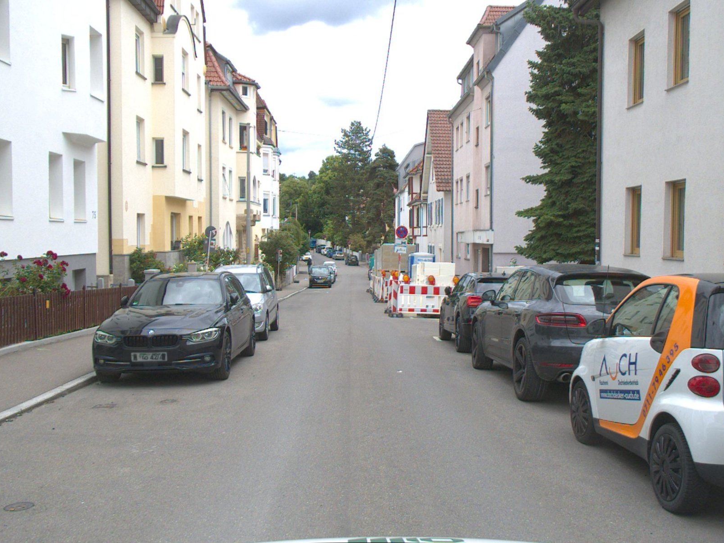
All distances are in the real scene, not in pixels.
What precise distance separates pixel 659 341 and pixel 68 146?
672 inches

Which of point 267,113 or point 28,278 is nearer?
point 28,278

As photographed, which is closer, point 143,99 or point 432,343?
point 432,343

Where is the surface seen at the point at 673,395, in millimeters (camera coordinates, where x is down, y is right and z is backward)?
(824, 2170, -5080)

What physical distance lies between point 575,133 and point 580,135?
0.19m

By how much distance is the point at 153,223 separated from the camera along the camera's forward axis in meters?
29.5

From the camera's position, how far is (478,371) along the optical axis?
36.8 feet

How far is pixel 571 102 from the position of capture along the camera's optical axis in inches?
881

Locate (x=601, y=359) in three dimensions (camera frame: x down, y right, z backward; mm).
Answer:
(745, 2126, -6486)

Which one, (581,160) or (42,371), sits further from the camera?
(581,160)

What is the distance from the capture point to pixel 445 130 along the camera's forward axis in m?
49.9

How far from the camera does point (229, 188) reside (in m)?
44.5

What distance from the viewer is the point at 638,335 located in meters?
5.82

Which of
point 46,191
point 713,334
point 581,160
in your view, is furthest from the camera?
point 581,160

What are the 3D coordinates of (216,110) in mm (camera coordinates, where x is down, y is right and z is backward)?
(-8674, -8203, -41321)

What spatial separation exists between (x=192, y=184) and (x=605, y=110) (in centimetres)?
2063

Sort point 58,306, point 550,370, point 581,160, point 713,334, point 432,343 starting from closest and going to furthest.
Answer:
point 713,334 → point 550,370 → point 58,306 → point 432,343 → point 581,160

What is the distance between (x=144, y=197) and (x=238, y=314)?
18623mm

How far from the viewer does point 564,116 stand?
2348 cm

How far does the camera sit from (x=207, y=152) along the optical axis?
1631 inches

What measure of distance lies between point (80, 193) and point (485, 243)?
54.6 feet

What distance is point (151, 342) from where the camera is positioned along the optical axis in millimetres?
9538

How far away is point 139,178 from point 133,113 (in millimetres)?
2295
